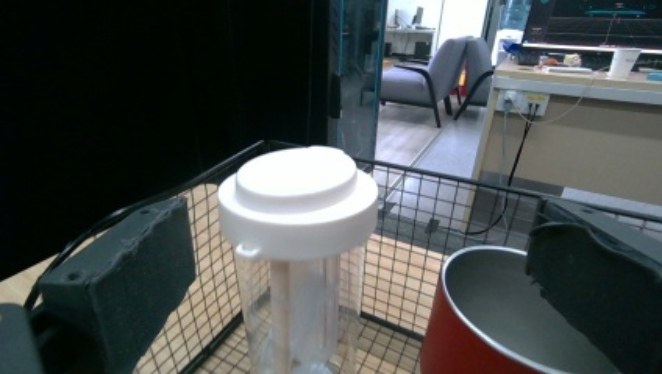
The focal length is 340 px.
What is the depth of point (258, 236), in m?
0.147
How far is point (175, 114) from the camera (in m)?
1.283
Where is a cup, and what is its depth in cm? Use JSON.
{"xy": [626, 55], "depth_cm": 116.3}
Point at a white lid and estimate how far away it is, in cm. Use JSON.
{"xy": [297, 198], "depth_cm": 14.7}
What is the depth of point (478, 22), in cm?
422.0
